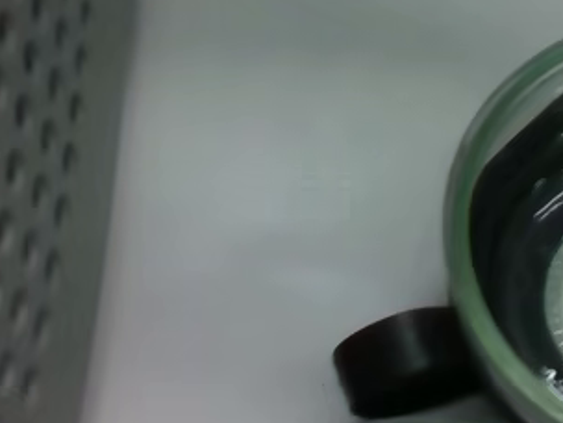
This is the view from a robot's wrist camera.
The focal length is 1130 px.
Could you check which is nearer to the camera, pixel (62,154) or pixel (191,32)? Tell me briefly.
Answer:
That would be pixel (62,154).
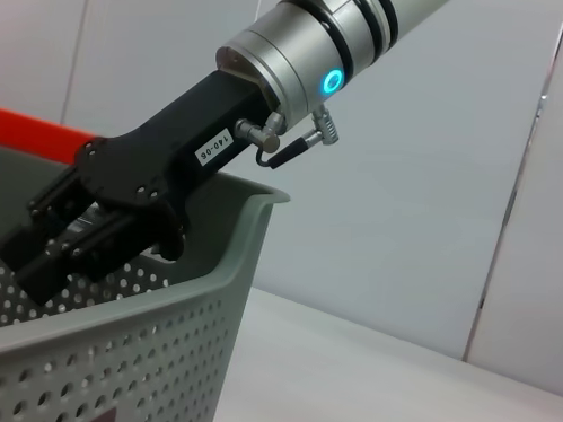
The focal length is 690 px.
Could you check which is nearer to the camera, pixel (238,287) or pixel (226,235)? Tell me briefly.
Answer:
That would be pixel (238,287).
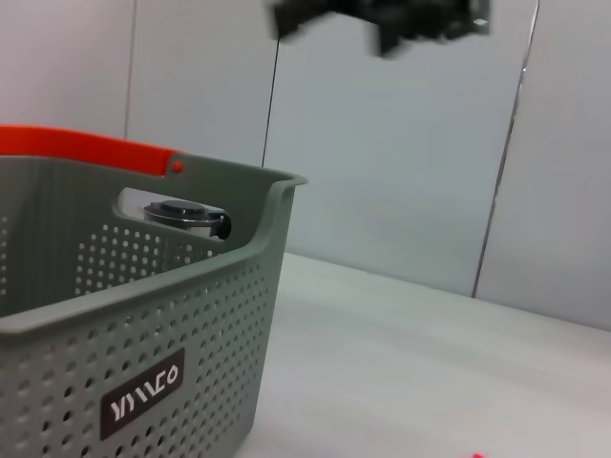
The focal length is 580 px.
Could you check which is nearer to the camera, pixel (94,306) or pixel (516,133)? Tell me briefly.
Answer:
That would be pixel (94,306).
